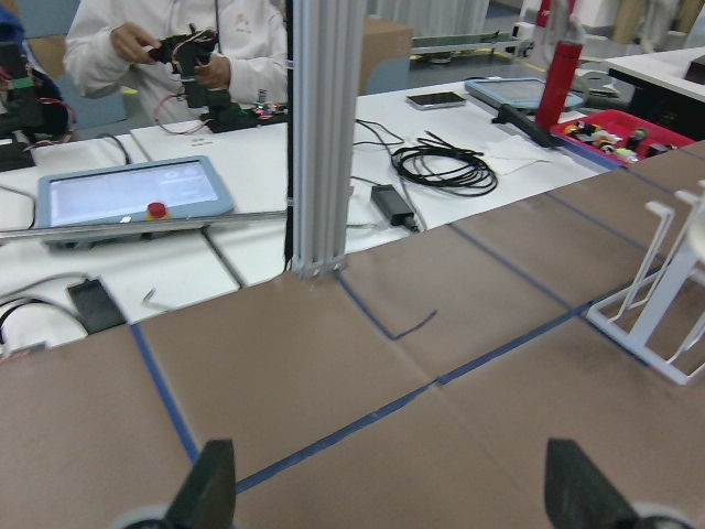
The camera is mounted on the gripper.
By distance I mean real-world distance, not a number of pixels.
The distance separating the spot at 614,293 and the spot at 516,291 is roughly 13 centimetres.
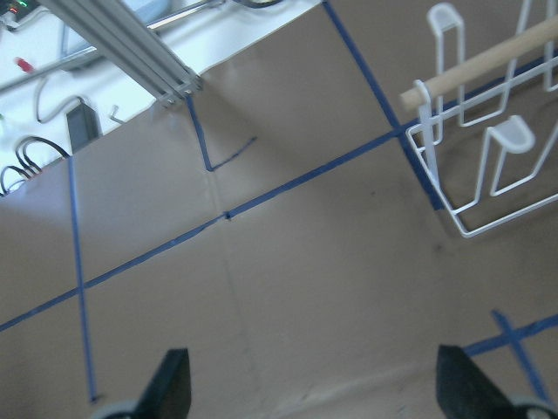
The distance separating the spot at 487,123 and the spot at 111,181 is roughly 53 centimetres.
